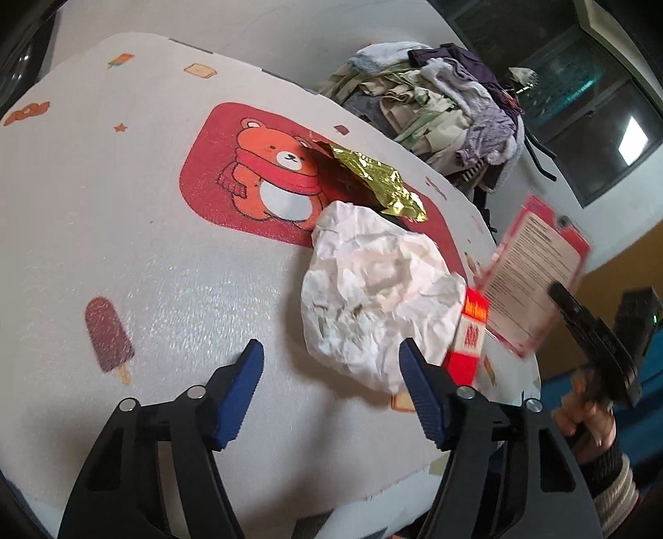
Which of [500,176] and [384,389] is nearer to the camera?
[384,389]

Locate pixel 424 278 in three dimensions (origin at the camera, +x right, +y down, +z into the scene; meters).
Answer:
(0.064, 0.002, 0.165)

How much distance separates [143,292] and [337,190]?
194 millimetres

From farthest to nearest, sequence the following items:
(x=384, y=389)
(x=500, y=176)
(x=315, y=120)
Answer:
(x=500, y=176), (x=315, y=120), (x=384, y=389)

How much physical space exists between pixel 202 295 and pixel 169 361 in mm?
40

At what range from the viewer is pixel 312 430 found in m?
0.125

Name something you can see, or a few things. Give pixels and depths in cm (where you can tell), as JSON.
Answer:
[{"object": "red box", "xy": [468, 340]}, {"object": "crumpled white paper", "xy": [373, 299], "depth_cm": 14.8}, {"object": "patterned table", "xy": [124, 207], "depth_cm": 11.2}, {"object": "gold foil wrapper", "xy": [373, 183], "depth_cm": 21.0}]

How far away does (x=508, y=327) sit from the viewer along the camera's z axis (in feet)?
0.717

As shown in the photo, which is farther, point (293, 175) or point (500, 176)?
point (500, 176)

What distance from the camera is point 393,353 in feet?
0.451

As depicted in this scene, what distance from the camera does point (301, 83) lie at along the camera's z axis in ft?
2.765

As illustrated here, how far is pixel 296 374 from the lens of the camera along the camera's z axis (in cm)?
13.7

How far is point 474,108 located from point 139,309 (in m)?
0.995

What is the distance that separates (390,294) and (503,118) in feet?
3.081

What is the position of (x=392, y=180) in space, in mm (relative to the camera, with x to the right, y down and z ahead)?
(65, -99, 248)

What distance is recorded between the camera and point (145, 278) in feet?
0.353

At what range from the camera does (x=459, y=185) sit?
879mm

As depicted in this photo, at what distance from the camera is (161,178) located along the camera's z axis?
134 mm
